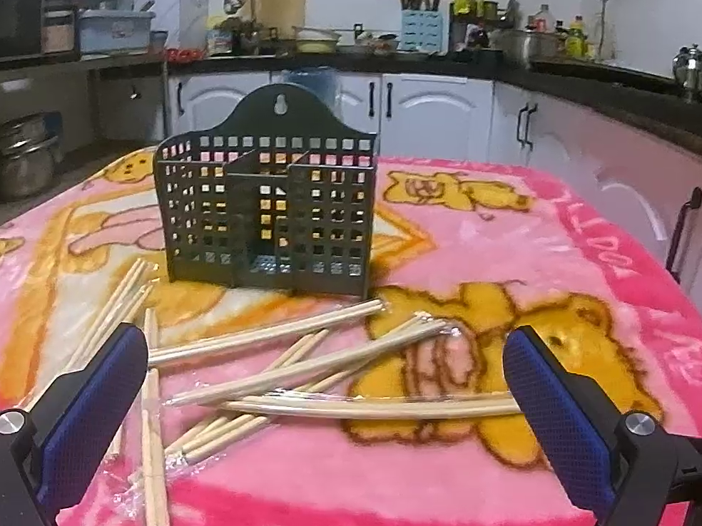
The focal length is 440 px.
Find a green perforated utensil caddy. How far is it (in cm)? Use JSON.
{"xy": [272, 186], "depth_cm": 32.2}
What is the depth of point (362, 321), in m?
0.317
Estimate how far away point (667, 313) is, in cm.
28.8
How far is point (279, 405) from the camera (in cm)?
22.1
